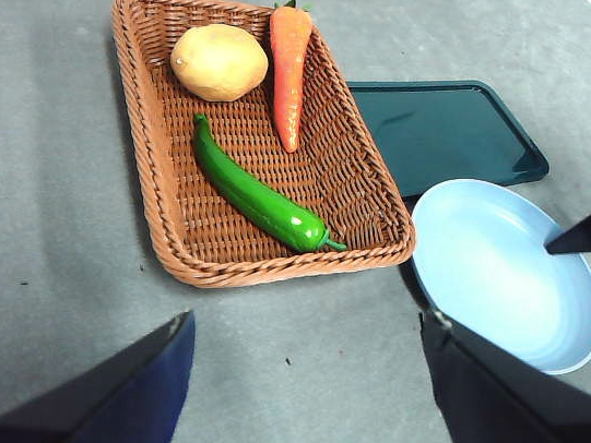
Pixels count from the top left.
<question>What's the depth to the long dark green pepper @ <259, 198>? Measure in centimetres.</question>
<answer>approximately 37.3 centimetres</answer>
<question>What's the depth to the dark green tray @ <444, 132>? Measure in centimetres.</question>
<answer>approximately 55.7 centimetres</answer>
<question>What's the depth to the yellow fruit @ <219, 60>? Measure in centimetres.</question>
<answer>approximately 41.1 centimetres</answer>
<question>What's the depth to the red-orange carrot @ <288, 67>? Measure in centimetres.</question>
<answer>approximately 44.9 centimetres</answer>
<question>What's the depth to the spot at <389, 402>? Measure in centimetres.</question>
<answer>approximately 35.3 centimetres</answer>
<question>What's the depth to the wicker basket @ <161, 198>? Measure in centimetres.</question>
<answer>approximately 33.1 centimetres</answer>
